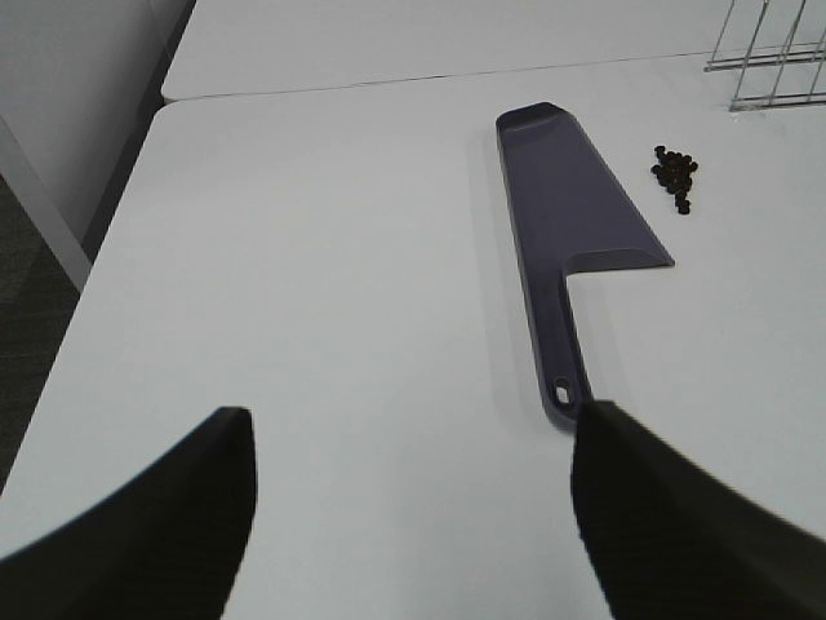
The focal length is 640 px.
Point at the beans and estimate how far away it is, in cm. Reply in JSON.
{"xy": [678, 176], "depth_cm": 53.7}
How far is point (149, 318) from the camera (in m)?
0.47
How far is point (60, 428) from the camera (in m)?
0.42
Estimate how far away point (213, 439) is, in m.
0.10
